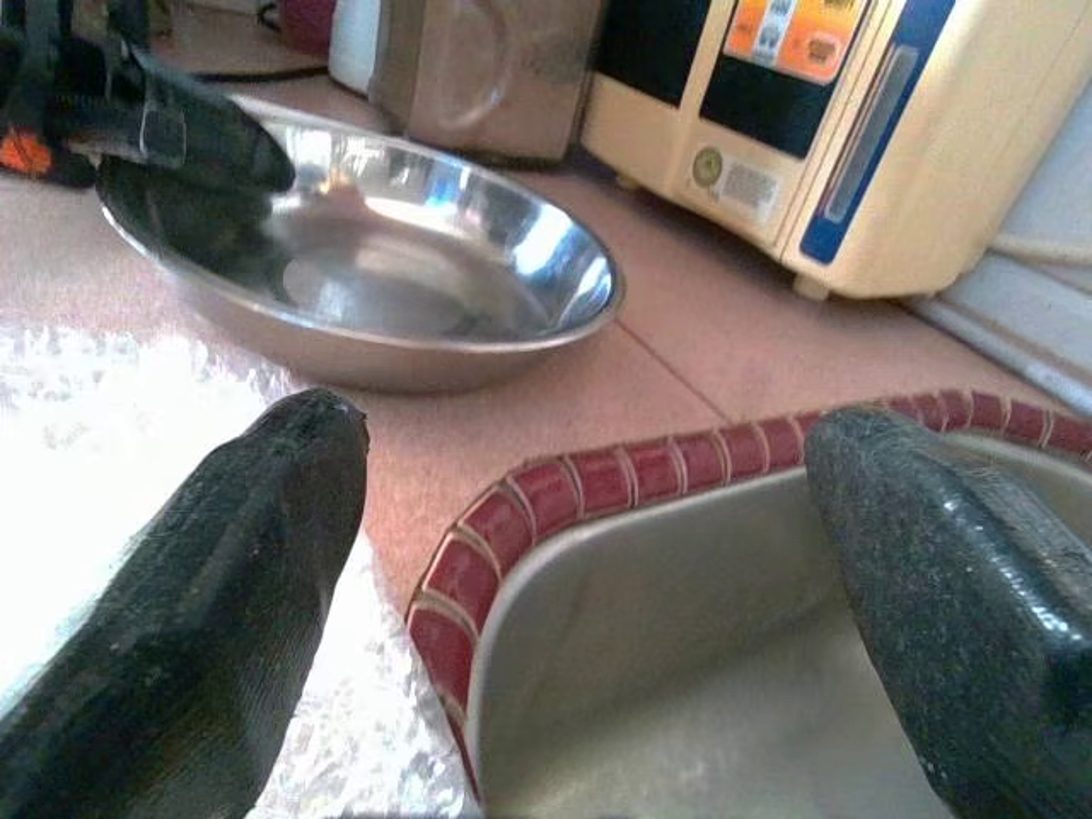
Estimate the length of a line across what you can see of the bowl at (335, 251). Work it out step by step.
Physical size ≈ 14.5 cm
Edges: (101, 173), (588, 335)
Size in pixels = √((588 - 101)² + (335 - 173)²) = 513 px
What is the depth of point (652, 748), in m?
0.271
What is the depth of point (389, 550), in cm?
15.2
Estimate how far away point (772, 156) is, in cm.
31.8
